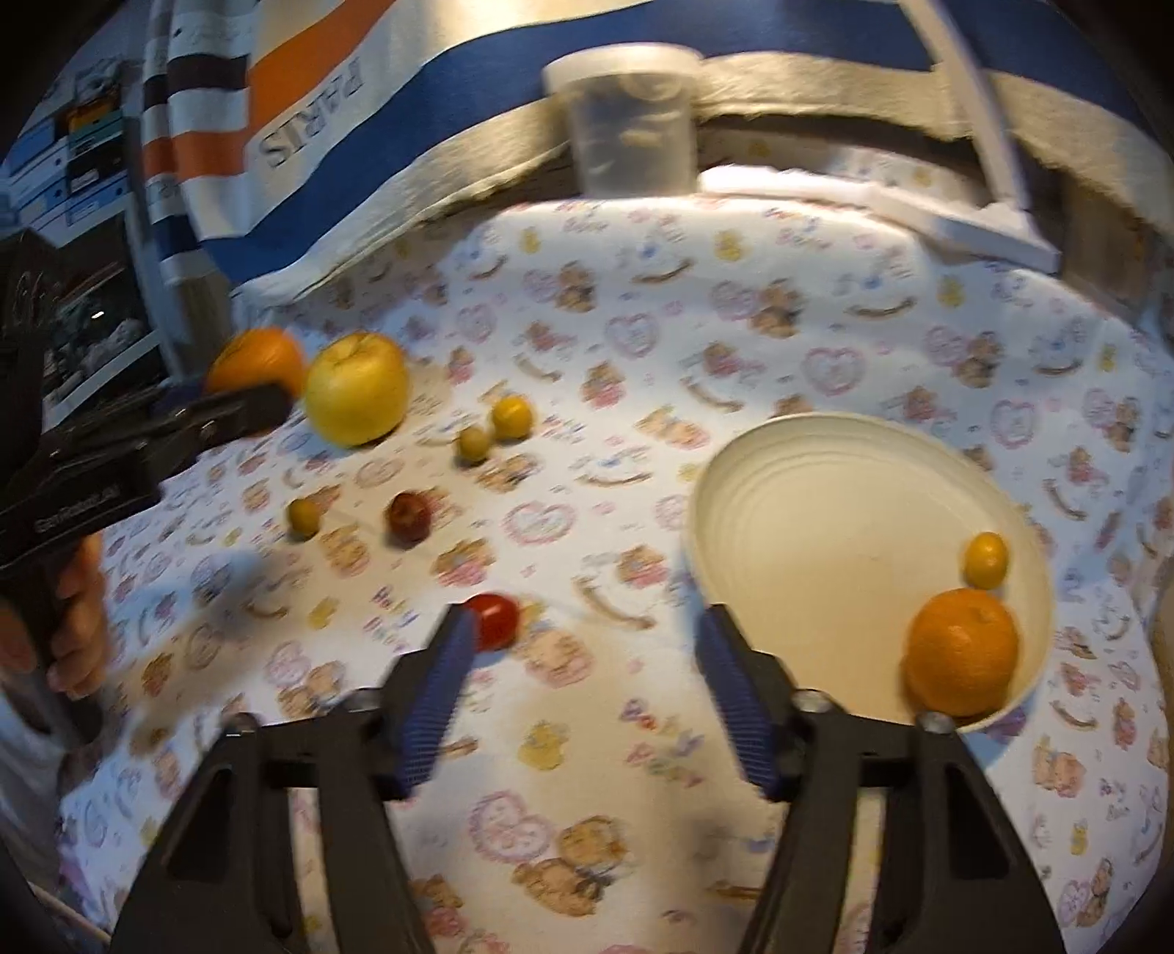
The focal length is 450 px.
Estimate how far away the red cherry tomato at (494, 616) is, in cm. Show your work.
Real span: about 2.3 cm
Opposite edges: (487, 592), (503, 648)
Apparent span = sqrt((503 - 487)^2 + (648 - 592)^2) = 58 px
Distance from the camera = focal length * real span / apparent span = 450 * 2.3 / 58 = 17.8 cm
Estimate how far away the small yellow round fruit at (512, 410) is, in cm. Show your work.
Real span: about 2.9 cm
Opposite edges: (512, 395), (512, 439)
Apparent span = 439 - 395 = 44 px
Distance from the camera = focal length * real span / apparent span = 450 * 2.9 / 44 = 29.7 cm
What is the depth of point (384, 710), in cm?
7.1
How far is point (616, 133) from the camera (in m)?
0.210
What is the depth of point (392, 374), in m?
0.293
